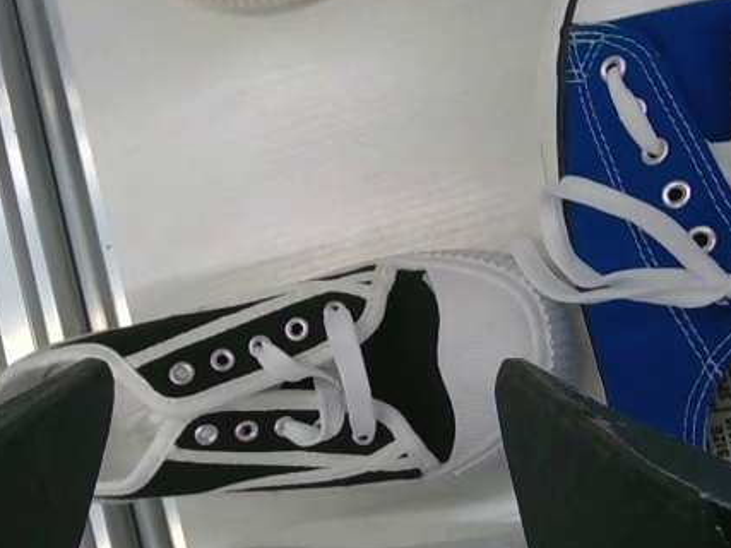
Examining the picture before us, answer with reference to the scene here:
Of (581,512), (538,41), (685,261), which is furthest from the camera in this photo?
(538,41)

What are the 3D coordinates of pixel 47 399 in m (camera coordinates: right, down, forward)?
(-0.055, 0.022, 0.111)

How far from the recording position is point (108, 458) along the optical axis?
256mm

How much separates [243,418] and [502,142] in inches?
6.24

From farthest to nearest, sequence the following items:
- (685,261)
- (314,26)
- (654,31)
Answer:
(314,26), (654,31), (685,261)

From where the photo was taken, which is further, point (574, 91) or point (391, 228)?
point (391, 228)

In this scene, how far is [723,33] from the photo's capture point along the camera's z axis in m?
0.23

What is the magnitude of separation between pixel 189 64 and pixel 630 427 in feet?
0.94

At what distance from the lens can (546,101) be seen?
0.27 metres

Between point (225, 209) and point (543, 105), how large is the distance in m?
0.15

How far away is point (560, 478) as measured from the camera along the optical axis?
0.12 metres

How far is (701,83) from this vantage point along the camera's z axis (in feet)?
0.77

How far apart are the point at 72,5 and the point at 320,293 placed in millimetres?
224

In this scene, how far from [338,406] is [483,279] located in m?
0.07

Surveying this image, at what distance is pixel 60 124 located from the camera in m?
0.35

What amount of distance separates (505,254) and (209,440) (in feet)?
0.45

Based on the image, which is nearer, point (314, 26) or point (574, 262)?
point (574, 262)

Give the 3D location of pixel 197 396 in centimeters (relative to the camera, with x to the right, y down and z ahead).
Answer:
(-6.0, 4.4, 23.7)

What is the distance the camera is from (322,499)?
307mm

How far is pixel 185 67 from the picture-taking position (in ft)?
1.08

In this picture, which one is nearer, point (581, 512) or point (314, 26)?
point (581, 512)

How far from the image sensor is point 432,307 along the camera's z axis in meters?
0.26

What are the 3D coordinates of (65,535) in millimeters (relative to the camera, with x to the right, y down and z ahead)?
(-55, 48, 118)
